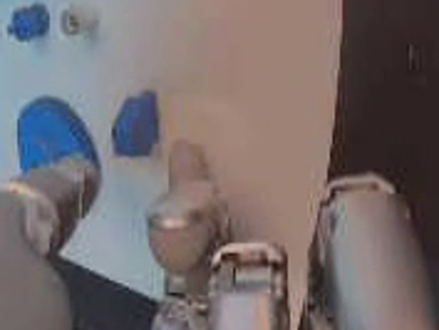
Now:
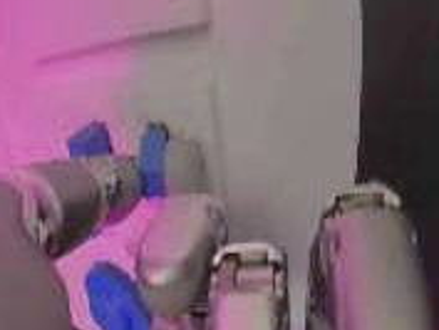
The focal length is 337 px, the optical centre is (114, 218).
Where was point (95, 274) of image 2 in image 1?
[23, 109]
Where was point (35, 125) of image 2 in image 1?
out of view
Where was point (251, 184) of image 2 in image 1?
out of view
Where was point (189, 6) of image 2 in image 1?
out of view
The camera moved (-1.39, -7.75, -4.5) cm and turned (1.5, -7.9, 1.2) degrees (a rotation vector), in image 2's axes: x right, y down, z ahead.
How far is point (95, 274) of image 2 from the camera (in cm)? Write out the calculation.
Match in image 1: (23, 109)
Lens distortion: too large to triangulate
Depth by eye ≈ 24.1 cm
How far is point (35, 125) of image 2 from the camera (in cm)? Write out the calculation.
Match in image 1: out of view, so can't triangulate
Depth by eye ≈ 21.0 cm
